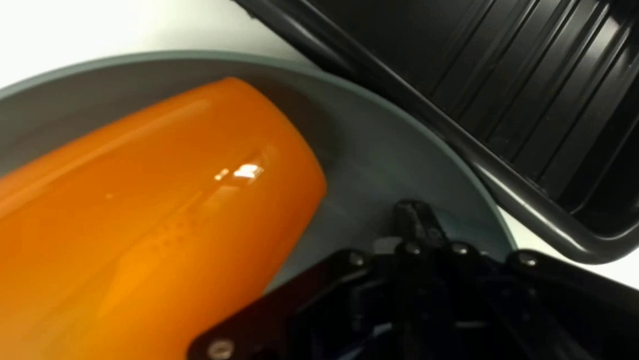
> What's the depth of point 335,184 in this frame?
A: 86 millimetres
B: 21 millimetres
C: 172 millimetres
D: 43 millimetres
C
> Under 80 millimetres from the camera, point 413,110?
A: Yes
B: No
B
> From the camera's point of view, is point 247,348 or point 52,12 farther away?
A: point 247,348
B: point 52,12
B
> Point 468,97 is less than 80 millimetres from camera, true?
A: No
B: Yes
A
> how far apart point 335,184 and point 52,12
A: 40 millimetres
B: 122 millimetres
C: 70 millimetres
B
